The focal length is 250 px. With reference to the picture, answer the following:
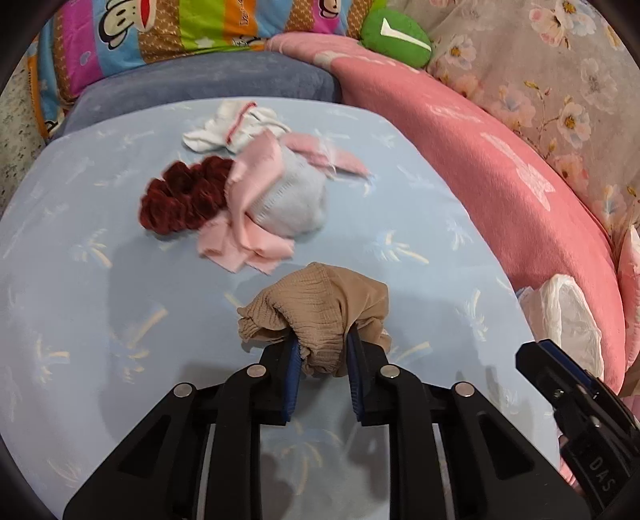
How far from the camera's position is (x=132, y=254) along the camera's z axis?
139 mm

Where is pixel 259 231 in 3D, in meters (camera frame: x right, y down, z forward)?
(-0.044, -0.021, 0.158)

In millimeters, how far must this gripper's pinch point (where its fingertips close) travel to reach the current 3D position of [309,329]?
30

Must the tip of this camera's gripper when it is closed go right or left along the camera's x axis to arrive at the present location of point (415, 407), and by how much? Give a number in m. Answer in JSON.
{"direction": "right", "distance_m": 0.026}

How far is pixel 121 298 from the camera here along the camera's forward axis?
0.398ft

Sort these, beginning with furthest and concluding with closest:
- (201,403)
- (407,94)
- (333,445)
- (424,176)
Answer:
(407,94)
(424,176)
(333,445)
(201,403)

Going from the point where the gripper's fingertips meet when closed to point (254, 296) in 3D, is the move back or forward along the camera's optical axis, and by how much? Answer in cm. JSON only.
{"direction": "forward", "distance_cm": 1.9}

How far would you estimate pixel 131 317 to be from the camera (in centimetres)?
11.8

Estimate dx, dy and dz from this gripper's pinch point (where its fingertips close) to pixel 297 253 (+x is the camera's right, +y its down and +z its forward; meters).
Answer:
(-0.020, -0.041, 0.044)

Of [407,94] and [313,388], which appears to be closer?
[313,388]

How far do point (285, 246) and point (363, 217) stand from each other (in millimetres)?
82

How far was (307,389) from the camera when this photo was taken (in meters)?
0.126

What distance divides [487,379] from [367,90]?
1.973ft

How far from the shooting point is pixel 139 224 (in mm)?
153

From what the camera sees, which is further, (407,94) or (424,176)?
(407,94)

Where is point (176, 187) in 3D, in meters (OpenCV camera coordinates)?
(-0.112, -0.056, 0.154)

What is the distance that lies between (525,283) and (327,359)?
445mm

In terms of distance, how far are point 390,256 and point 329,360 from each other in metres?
0.112

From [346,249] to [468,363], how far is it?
134 mm

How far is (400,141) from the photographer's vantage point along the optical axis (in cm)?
33.3

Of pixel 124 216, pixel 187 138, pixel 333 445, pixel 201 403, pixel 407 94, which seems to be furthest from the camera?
pixel 407 94

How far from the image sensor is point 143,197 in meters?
0.142

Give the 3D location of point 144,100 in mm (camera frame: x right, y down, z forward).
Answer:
(-350, -313, 298)

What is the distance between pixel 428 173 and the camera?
0.971 feet

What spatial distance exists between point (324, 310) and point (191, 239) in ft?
0.379

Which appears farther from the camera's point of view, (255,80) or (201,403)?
(255,80)

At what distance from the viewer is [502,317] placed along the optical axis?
191 mm
